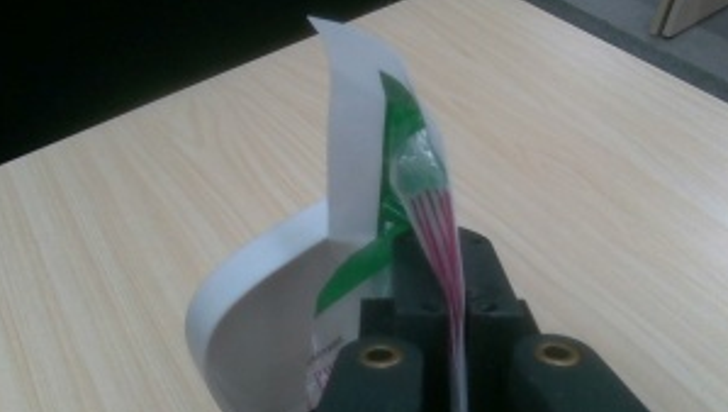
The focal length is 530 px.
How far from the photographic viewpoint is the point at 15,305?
0.331 m

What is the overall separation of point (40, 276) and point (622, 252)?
37.0 centimetres

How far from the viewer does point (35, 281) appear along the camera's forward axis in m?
0.343

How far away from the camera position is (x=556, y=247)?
1.080 feet

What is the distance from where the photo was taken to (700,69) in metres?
1.416

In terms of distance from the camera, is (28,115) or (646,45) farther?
(646,45)

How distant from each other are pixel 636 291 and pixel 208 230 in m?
0.274

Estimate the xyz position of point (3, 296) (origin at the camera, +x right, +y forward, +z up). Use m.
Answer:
(-0.225, 0.337, -0.057)

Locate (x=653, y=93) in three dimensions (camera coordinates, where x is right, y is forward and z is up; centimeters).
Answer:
(23.5, 42.2, 9.1)

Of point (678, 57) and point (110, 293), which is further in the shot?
point (678, 57)

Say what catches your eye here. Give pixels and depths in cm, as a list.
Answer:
- table (661, 206): 34.5 cm
- bag (424, 201): 9.1 cm
- white curved holder (261, 305): 12.0 cm

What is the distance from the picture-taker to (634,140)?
15.30 inches

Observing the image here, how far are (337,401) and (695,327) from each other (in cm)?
29.7

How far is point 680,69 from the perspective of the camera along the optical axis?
4.670 feet

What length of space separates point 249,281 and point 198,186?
292 mm

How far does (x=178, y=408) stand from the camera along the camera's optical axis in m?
0.279

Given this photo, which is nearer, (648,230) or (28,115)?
(648,230)

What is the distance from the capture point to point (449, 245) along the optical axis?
8.8 cm
